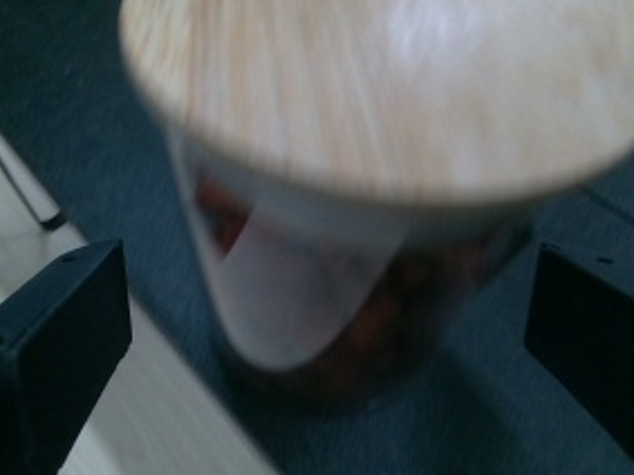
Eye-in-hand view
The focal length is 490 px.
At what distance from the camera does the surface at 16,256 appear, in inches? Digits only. 15.3
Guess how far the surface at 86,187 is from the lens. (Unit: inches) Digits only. 6.1
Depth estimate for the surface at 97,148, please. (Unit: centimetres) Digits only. 16.5
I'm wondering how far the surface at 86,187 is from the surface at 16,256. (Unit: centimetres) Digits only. 29.3
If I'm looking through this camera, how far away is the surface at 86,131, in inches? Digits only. 6.6
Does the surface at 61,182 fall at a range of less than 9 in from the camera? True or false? True.
